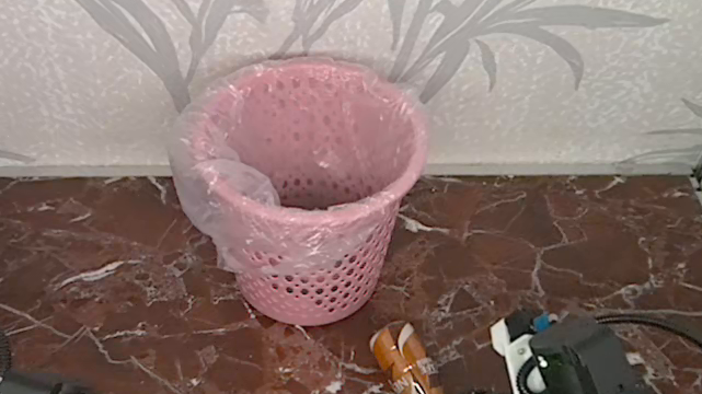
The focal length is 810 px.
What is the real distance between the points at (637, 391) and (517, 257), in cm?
52.9
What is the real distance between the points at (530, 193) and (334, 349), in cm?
41.7
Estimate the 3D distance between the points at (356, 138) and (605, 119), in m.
0.436
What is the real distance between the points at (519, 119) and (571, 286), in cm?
27.4
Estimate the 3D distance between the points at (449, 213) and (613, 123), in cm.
29.7
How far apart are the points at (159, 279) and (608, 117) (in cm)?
71.6
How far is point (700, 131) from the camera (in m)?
1.238
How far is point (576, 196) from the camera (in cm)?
122.3
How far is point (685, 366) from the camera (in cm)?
102.5
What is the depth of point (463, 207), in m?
1.205
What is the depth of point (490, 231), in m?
1.177
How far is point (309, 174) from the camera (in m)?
1.122
